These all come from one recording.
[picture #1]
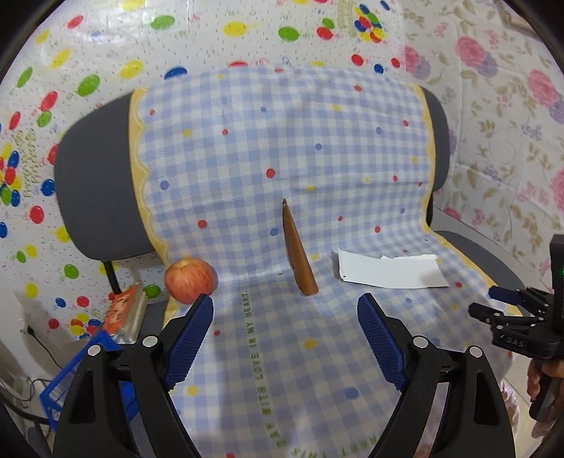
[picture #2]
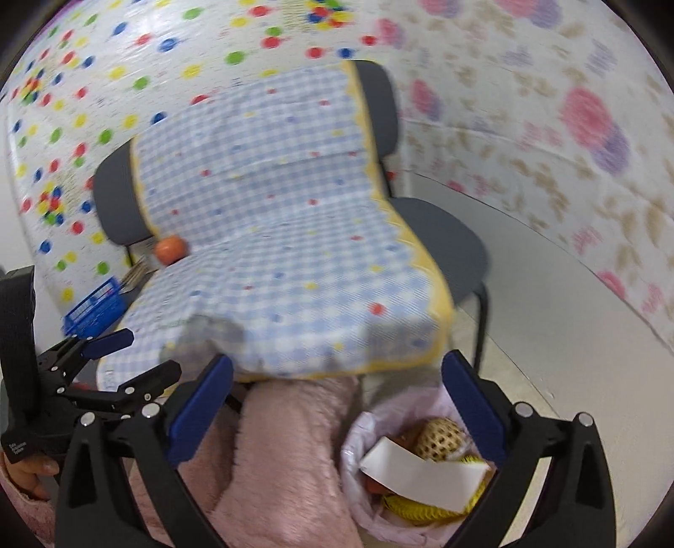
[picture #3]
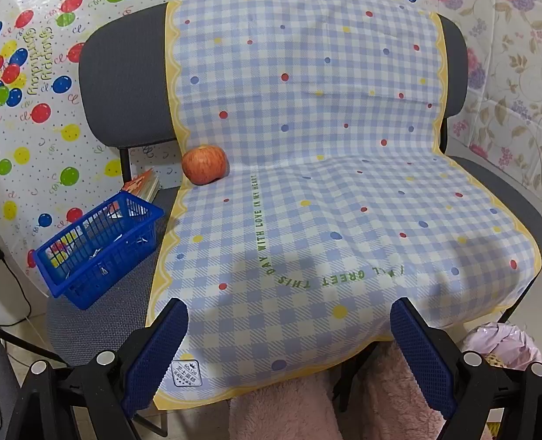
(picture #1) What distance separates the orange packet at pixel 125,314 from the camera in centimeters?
25.9 cm.
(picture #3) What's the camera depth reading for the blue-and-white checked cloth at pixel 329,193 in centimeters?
40.8 cm.
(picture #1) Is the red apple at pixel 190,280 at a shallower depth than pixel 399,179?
Yes.
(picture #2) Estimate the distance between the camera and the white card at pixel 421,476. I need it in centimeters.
32.3 cm.
